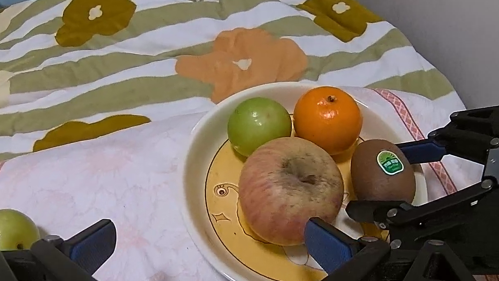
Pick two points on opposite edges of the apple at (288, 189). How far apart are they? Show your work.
True size ≈ 7.0 cm
Edge pixels: (246, 219), (332, 159)
Size in pixels = √((332 − 246)² + (219 − 159)²) = 105 px
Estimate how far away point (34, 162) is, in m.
0.297
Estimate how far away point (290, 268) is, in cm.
20.8
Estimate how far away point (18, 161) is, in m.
0.304
